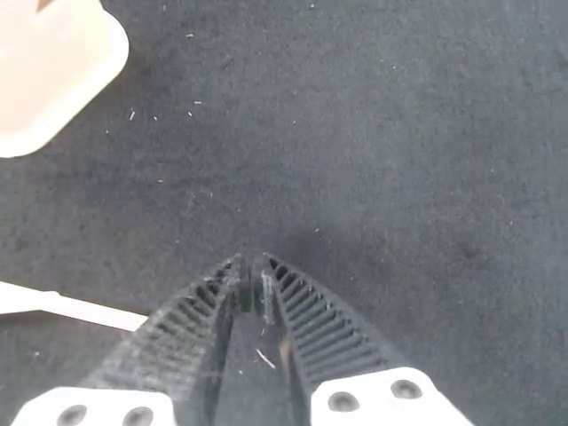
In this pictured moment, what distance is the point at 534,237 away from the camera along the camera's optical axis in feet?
0.542

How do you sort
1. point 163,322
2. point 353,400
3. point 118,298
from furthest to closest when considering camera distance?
point 118,298 > point 163,322 > point 353,400

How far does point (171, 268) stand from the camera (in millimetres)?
146

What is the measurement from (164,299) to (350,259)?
0.070 metres

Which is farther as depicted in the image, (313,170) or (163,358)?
(313,170)

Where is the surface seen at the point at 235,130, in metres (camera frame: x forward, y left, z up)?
(0.159, 0.017, 0.030)

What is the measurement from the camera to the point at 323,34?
17.2cm

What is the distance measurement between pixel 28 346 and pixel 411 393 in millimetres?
125

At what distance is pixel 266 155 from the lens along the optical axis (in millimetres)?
159

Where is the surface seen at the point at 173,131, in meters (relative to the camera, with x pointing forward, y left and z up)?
(0.156, 0.041, 0.029)

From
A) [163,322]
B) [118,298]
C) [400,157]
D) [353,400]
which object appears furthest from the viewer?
[400,157]

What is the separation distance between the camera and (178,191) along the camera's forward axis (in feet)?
0.499

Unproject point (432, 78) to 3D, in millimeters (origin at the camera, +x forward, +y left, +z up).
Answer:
(174, -66, 55)

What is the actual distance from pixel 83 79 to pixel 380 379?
143mm

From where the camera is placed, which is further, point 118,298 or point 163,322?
point 118,298

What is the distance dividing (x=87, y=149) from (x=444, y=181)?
0.460 feet

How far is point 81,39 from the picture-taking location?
144mm

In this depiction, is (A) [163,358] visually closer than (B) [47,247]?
Yes

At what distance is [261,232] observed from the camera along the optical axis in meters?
0.153

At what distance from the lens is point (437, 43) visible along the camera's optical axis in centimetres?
17.8

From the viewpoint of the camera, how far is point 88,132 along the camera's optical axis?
152 mm

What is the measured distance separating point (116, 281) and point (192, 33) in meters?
0.102
